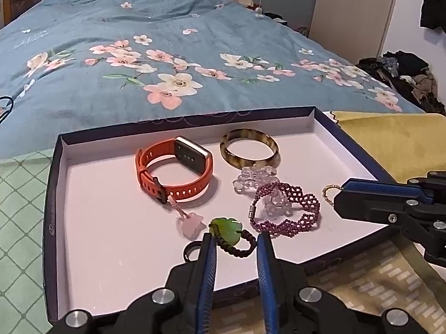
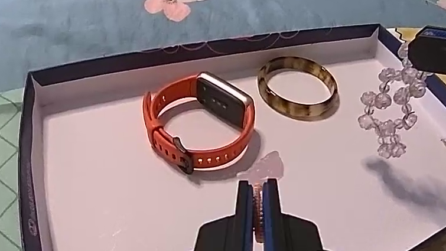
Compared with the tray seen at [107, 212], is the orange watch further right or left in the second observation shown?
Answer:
right
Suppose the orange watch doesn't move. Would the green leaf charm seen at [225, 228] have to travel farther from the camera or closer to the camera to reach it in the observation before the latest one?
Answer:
farther
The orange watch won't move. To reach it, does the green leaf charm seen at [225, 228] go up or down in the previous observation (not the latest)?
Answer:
up
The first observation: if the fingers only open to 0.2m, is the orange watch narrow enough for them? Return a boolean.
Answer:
true
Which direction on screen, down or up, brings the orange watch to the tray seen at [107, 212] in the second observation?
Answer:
down
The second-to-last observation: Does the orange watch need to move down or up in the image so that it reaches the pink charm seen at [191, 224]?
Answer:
down
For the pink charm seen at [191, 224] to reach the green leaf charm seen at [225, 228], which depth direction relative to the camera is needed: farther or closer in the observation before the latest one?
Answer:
closer
